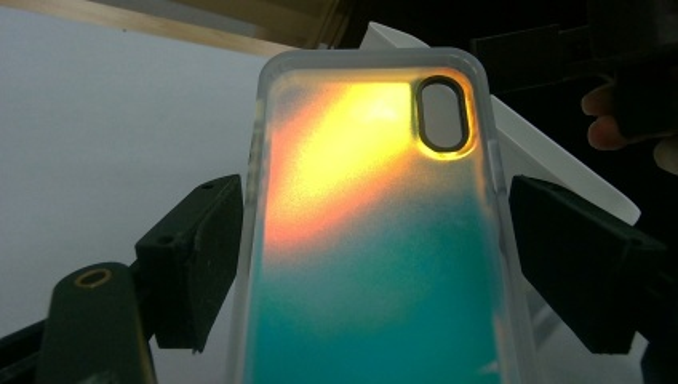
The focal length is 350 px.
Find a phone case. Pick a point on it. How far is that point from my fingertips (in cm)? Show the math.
Where the fingertips would meet: pixel (370, 198), depth ≈ 11.2 cm
Phone case: pixel (374, 300), depth ≈ 7.9 cm
Forward = object depth - fingertip depth = 7.9 - 11.2 = -3.3 cm
Right of the fingertips ≈ -0.2 cm
Down from the fingertips ≈ 2.2 cm
Straight-line distance = √(forward² + right² + down²) = √((-3.3)² + (-0.2)² + 2.2²) = 4.0 cm
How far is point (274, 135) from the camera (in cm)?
9.7
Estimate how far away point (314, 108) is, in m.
0.098
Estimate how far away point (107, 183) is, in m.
0.185
